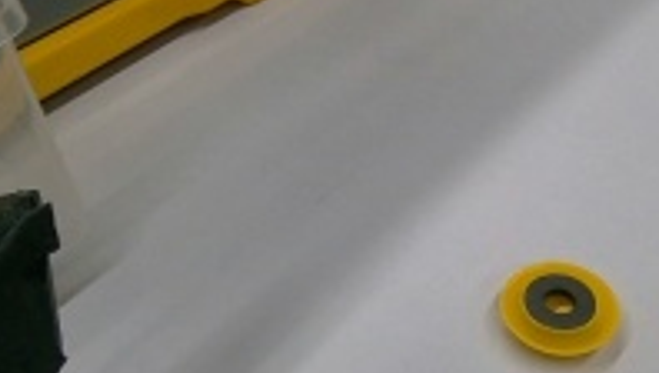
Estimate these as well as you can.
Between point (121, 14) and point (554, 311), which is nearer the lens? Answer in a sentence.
That's point (554, 311).
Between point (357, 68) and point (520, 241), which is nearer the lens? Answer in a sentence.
That's point (520, 241).
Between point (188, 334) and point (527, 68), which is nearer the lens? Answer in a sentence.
That's point (188, 334).
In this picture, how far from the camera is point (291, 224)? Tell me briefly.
About 0.222 metres from the camera.
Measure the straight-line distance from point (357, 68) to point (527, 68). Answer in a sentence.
The distance is about 0.064 metres.
